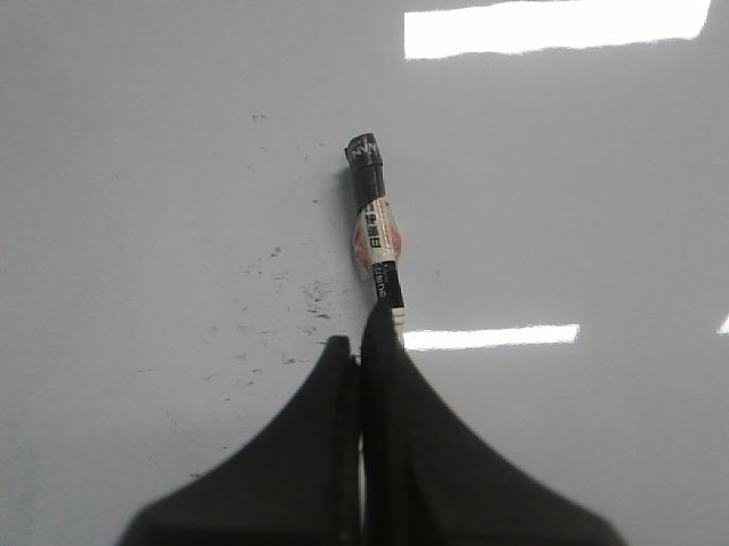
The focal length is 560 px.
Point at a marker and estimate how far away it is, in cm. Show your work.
Location: (376, 241)
Edge pixels: (353, 240), (398, 236)
Apparent size = √((398 − 353)² + (240 − 236)²) = 45 px
Physical size ≈ 2.7 cm
Distance = focal length × physical size ÷ apparent size = 560 × 2.7 ÷ 45 = 33.6 cm
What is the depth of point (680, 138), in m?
0.367
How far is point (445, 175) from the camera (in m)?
0.360
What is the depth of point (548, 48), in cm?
38.0
